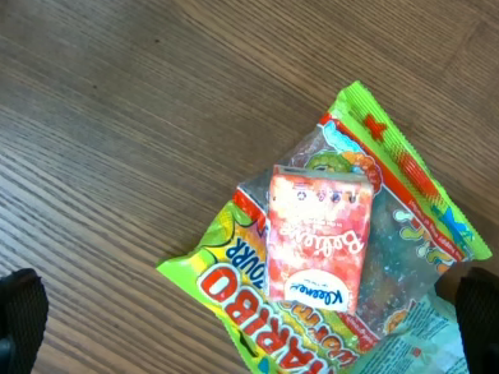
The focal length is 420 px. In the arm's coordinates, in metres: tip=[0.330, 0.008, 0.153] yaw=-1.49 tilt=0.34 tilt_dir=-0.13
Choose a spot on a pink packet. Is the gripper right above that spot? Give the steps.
Pink packet: pixel (319, 199)
Going straight down, the gripper lands at: (233, 165)
Offset right in the image ~ 0.042 m
Offset up in the image ~ -0.007 m
Image right, in the arm's axes = (cos(yaw), sin(yaw)) = (cos(-1.49), sin(-1.49)) = (0.081, -0.997)
Image up, in the arm's axes = (-sin(yaw), cos(yaw)) = (0.997, 0.081)
Move = offset right * image right + offset up * image up = 0.042 * (0.081, -0.997) + (-0.007) * (0.997, 0.081) = (-0.004, -0.042) m
Target = tip + move = (0.330, 0.008) + (-0.004, -0.042) = (0.326, -0.034) m
Length of the move = sqrt((-0.004)**2 + (-0.042)**2) = 0.042 m
Lined up (within 0.02 m)? 0.042 >= 0.02, so no
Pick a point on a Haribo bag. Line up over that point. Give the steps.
Haribo bag: pixel (294, 337)
Going straight down, the gripper lands at: (233, 165)
Offset right in the image ~ 0.035 m
Offset up in the image ~ -0.100 m
Image right, in the arm's axes = (cos(yaw), sin(yaw)) = (cos(-1.49), sin(-1.49)) = (0.081, -0.997)
Image up, in the arm's axes = (-sin(yaw), cos(yaw)) = (0.997, 0.081)
Move = offset right * image right + offset up * image up = 0.035 * (0.081, -0.997) + (-0.100) * (0.997, 0.081) = (-0.097, -0.043) m
Target = tip + move = (0.330, 0.008) + (-0.097, -0.043) = (0.233, -0.035) m
Length of the move = sqrt((-0.097)**2 + (-0.043)**2) = 0.106 m
Lined up before the move (within 0.02 m)? 0.106 >= 0.02, so no
